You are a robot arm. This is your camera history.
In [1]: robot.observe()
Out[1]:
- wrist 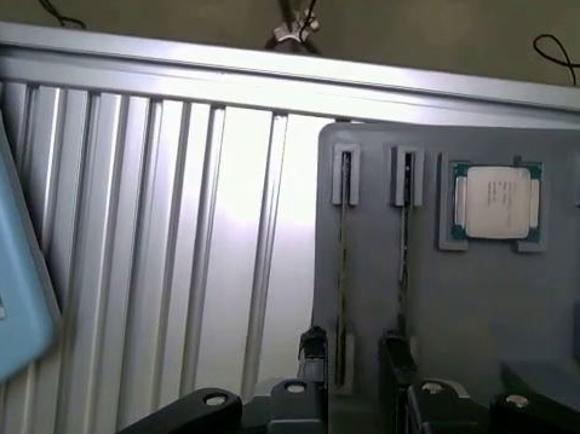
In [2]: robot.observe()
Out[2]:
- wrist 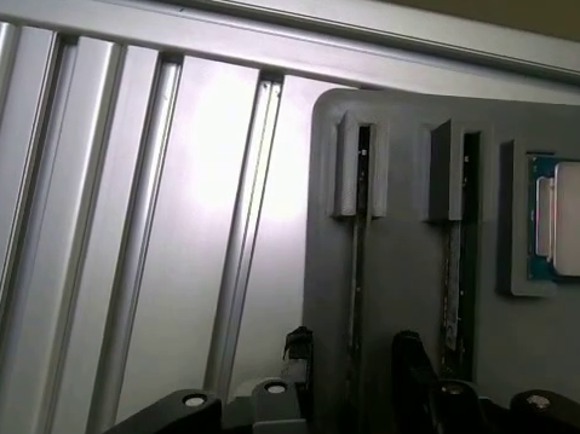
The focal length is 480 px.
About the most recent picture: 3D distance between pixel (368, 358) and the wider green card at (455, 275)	2 in
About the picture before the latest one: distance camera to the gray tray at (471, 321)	11 in
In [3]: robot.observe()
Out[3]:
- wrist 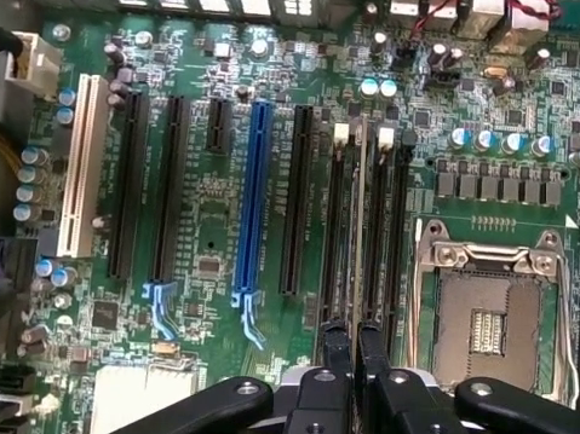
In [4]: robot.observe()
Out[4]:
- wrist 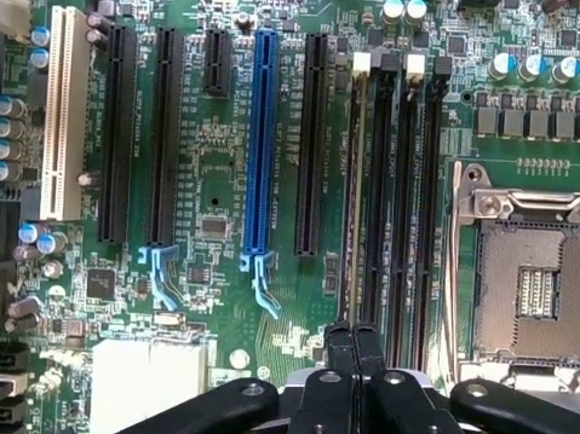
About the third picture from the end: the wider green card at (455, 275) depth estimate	7 in
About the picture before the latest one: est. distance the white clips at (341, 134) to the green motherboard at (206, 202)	3 in
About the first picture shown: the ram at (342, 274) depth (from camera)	11 in
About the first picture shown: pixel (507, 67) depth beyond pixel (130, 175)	32 in
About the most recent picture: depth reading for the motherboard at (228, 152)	8 in
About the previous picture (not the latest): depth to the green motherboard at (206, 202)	9 in
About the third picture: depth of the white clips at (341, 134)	8 in
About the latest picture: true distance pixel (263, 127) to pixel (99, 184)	3 in
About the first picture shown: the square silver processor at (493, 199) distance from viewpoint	11 in
